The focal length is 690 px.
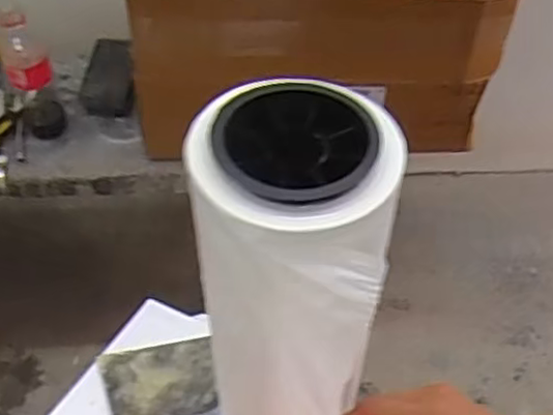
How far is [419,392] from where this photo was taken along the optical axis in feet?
1.49

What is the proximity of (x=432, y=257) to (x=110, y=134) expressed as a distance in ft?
2.29

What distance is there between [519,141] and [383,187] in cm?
120.4

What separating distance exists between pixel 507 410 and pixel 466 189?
1.736ft

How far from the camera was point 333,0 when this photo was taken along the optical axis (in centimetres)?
78.7

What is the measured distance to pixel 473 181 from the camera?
61.27 inches

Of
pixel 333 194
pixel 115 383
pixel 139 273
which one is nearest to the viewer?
pixel 333 194

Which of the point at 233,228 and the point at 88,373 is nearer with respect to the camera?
the point at 233,228

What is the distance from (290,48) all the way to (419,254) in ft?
2.27

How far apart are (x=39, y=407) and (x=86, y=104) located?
0.54 meters

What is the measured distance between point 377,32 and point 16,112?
53.4cm

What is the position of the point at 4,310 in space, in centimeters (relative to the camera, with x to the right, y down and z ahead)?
(-51.0, 19.6, 133.0)

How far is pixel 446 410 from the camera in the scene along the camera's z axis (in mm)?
440

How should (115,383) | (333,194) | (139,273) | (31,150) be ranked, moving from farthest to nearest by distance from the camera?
(139,273)
(31,150)
(115,383)
(333,194)

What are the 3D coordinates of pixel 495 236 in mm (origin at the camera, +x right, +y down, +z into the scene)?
(466, 62, 1448)

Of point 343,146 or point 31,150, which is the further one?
point 31,150

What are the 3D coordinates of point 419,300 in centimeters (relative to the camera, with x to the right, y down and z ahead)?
(27.8, 18.0, 132.1)

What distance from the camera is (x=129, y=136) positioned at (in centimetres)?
104.1

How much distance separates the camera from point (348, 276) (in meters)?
0.34

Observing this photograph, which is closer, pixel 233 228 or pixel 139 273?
pixel 233 228

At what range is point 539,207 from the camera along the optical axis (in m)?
1.52

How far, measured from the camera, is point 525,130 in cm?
142.4

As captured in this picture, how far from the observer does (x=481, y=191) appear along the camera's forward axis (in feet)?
5.04
